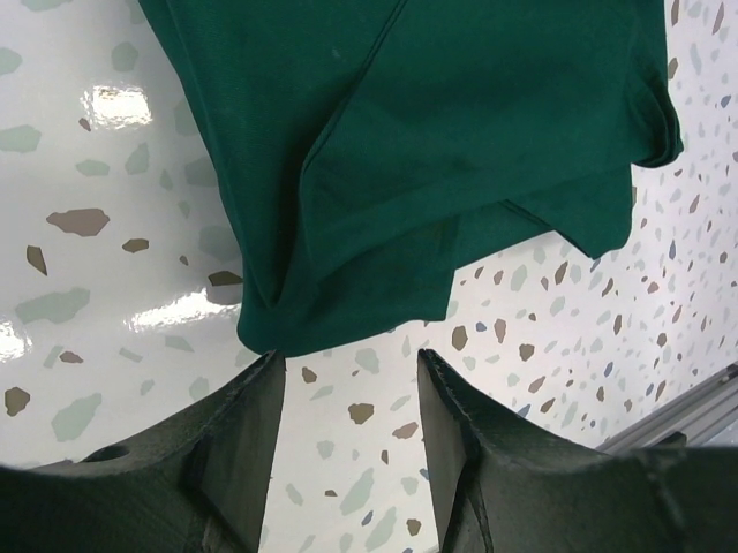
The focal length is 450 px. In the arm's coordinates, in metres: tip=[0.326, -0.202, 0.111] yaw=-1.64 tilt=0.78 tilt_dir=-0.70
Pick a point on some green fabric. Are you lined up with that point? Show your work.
Green fabric: at (393, 141)
Spot straight below the gripper: (307, 322)
Offset right in the image ≈ 0.039 m
Offset up in the image ≈ 0.071 m
Image right, in the arm's axes = (cos(yaw), sin(yaw)) = (cos(-1.64), sin(-1.64)) = (-0.069, -0.998)
Image up, in the arm's axes = (-sin(yaw), cos(yaw)) = (0.998, -0.069)
Move = offset right · image right + offset up · image up = 0.039 · (-0.069, -0.998) + 0.071 · (0.998, -0.069) = (0.068, -0.044) m
New position = tip + move = (0.326, -0.202) + (0.068, -0.044) = (0.394, -0.246) m
Length of the move = √(0.068² + (-0.044)²) = 0.081 m
Lined up (within 0.02 m)? 0.081 ≥ 0.02, so no
